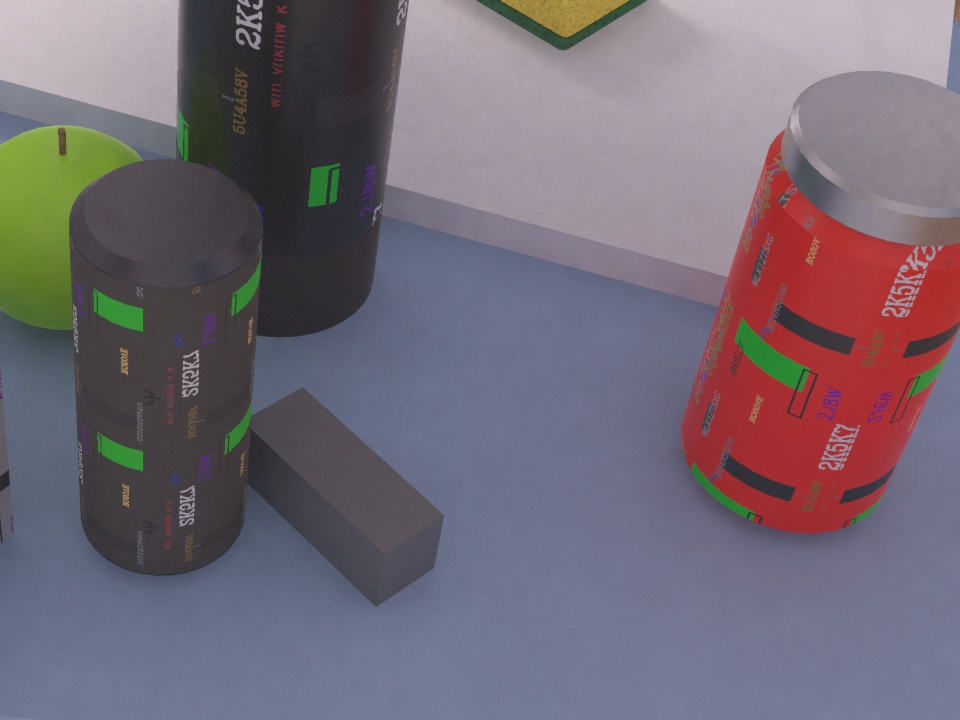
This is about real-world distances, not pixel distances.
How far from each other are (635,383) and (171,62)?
240 millimetres

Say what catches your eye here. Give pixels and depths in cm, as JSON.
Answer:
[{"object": "jar", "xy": [833, 306], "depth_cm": 53.2}]

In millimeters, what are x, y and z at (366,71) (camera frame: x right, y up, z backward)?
(-37, 94, -571)

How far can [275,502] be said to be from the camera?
583 millimetres

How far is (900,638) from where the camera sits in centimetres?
58.4

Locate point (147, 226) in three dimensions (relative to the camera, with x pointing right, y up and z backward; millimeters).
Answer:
(-91, 36, -477)

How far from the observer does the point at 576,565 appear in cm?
58.7

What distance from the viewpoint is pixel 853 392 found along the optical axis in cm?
55.3

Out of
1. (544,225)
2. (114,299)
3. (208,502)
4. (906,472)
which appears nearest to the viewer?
(114,299)

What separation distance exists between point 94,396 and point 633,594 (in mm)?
191

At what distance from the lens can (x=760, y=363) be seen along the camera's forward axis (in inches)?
22.14

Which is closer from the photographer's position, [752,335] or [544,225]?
[752,335]

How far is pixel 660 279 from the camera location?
686mm

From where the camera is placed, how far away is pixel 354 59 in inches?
22.19

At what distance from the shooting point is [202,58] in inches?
22.41

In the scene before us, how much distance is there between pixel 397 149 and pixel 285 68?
15.0 centimetres

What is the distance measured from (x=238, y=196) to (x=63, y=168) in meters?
0.125

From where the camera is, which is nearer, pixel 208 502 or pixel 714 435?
pixel 208 502
